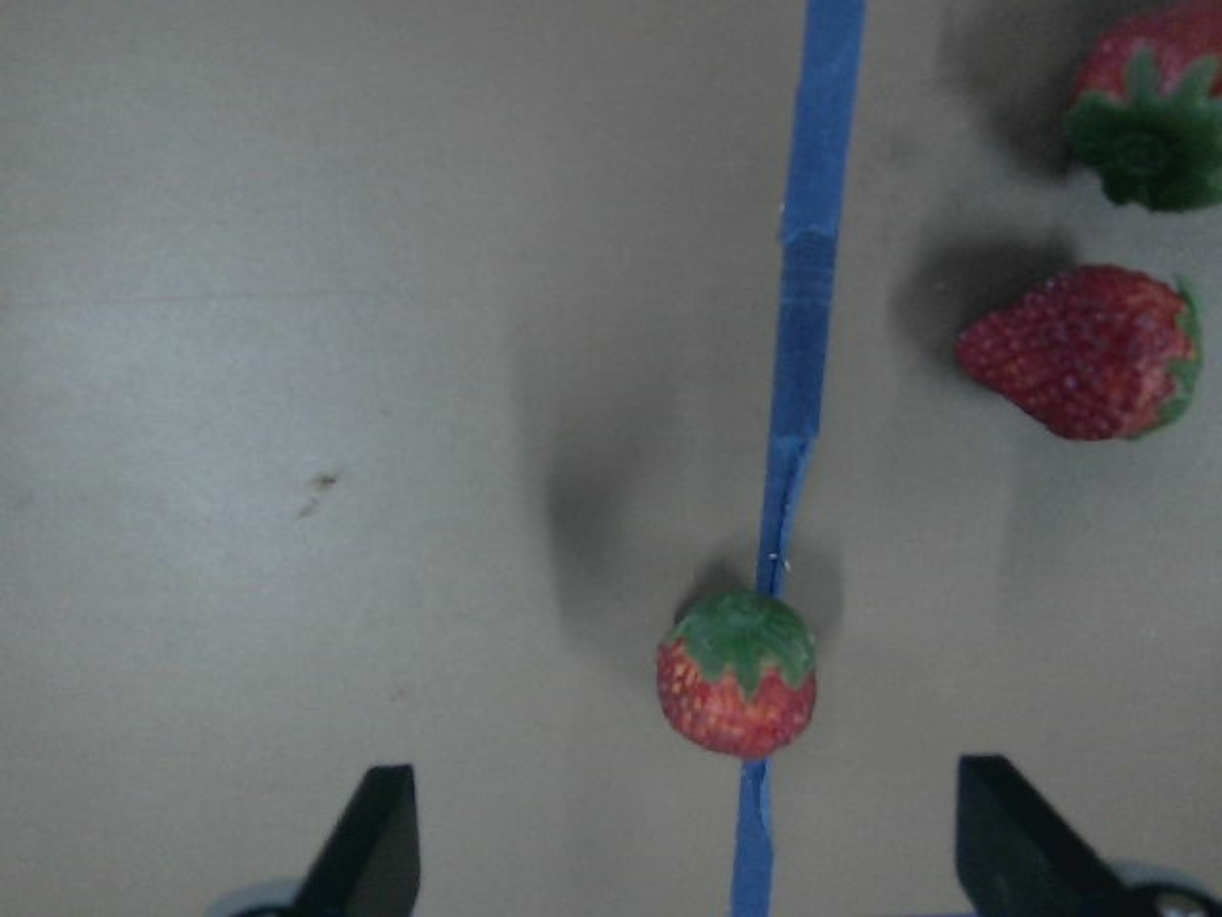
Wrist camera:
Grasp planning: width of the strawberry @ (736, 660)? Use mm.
About 30 mm.
